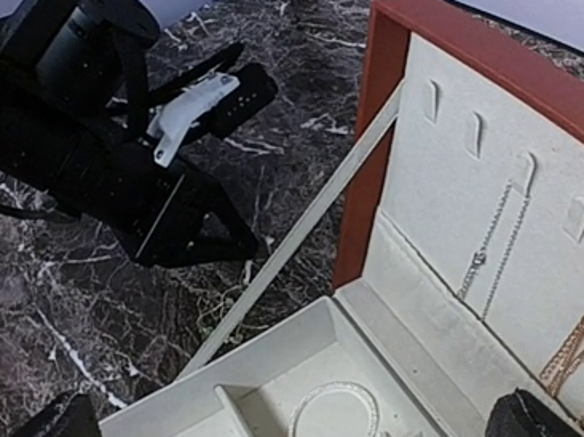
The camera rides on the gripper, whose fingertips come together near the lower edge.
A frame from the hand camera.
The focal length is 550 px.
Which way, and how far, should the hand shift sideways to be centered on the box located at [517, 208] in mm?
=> Measured left/right from the fingertips, the box sits 82 mm to the right.
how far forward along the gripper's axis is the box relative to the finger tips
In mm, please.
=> Along where the gripper points, the separation between its tips and the box is 98 mm.
